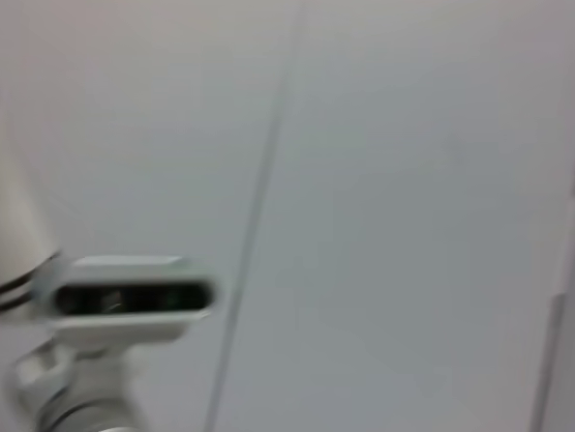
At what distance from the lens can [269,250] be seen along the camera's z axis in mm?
761

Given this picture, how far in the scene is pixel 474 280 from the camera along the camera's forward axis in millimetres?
796

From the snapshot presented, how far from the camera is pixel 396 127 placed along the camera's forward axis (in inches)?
31.04

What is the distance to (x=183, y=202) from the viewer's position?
748 millimetres

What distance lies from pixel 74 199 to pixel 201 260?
0.16 m

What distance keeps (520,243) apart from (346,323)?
0.25m

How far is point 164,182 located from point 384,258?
283 mm

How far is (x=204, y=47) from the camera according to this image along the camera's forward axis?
0.76 metres

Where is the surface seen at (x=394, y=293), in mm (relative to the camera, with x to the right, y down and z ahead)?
(134, 98, 781)

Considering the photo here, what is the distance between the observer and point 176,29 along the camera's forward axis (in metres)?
0.75

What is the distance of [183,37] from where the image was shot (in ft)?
2.48

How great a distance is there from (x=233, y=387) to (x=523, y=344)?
376 millimetres

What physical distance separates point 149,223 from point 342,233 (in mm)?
233

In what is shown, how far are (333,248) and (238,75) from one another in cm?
24.0

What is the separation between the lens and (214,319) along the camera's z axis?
0.75 metres

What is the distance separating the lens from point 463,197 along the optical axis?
79.8 cm

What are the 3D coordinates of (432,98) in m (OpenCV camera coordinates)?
(0.185, -0.149, 0.796)

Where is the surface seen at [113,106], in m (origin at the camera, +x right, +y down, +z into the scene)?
(-0.202, -0.127, 0.741)
